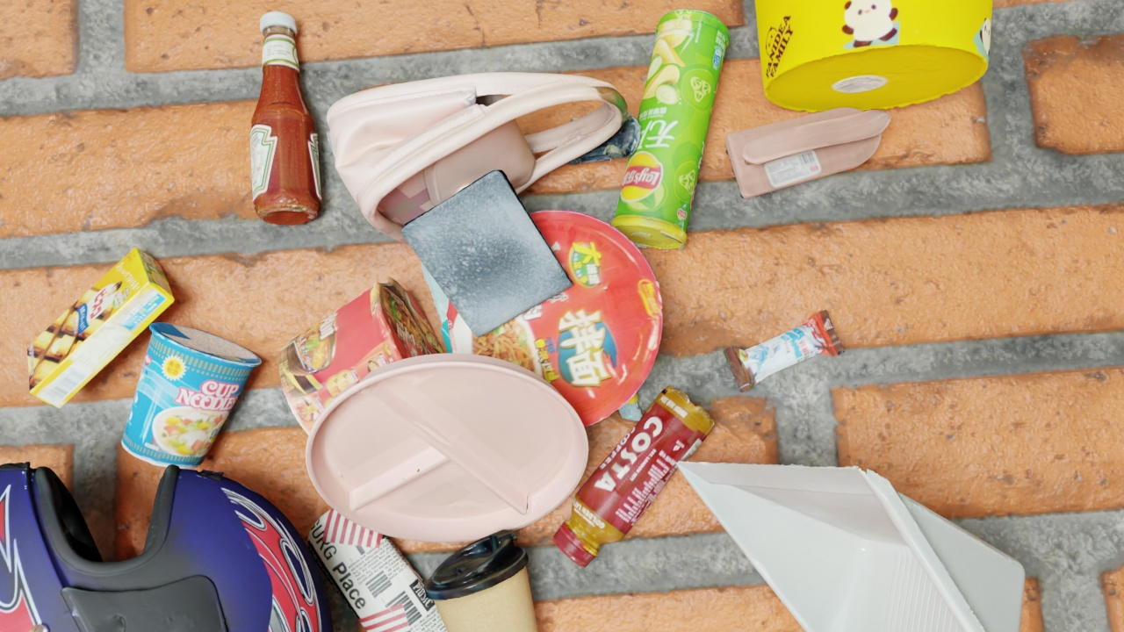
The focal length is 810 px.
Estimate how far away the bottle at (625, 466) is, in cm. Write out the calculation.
Endpoints: (693, 403), (566, 555)
Physical span ≈ 17.7 cm
Span in pixels = √((693 - 566)² + (555 - 403)²) = 198 px
Distance from the camera = focal length · physical span / span in pixels = 810 · 17.7 / 198 = 72.4 cm
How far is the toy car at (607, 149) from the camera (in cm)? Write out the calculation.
Endpoints: (572, 164), (633, 116)
Physical span ≈ 7.2 cm
Span in pixels = √((633 - 572)² + (164 - 116)²) = 78 px
Distance from the camera = focal length · physical span / span in pixels = 810 · 7.2 / 78 = 74.8 cm
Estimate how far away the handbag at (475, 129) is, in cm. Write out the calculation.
Endpoints: (348, 191), (609, 83)
Physical span ≈ 24.0 cm
Span in pixels = √((609 - 348)² + (191 - 83)²) = 282 px
Distance from the camera = focal length · physical span / span in pixels = 810 · 24.0 / 282 = 68.9 cm
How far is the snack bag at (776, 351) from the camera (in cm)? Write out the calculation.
Endpoints: (731, 372), (835, 331)
Physical span ≈ 10.4 cm
Span in pixels = √((835 - 731)² + (372 - 331)²) = 112 px
Distance from the camera = focal length · physical span / span in pixels = 810 · 10.4 / 112 = 75.2 cm
